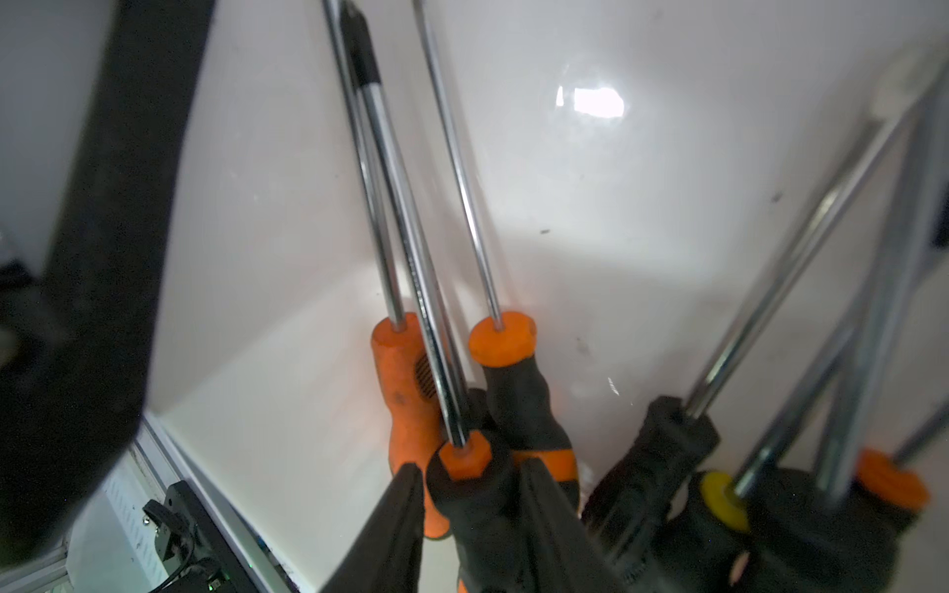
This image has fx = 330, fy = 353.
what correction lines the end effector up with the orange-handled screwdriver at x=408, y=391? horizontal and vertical 1.9 centimetres to the left, then 2.0 centimetres up
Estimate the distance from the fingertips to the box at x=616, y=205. 7.8 centimetres
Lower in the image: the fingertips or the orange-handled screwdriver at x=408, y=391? the fingertips
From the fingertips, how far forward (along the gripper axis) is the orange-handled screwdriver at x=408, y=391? 1.3 centimetres
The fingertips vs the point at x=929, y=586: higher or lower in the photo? higher
